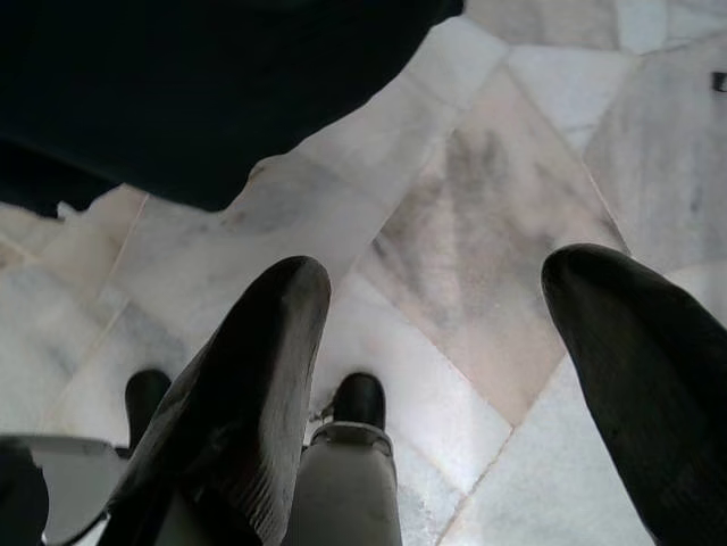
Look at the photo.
what is distance of pixel x=432, y=479 to the camera
Give it in centimetres.
62.8 centimeters
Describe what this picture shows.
Two dark gripper fingers point over a floor of pale, veined stone tiles, with a dark, cloth-like item at the top left and parts of some grey and black equipment at the bottom left.
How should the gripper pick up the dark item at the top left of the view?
Move the open fingers over to its edge, close them gently on it, and lift slowly.
Camera-to-marble floor located at x=478, y=193 range in centimetres?
66.4 centimeters
Camera-to-pixel x=262, y=276 range in centimetres?
8.5 centimeters
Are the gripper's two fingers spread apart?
Yes, they are apart.
Estimate the camera's range to pixel x=172, y=360. Give it in centimetres.
64.5 centimeters
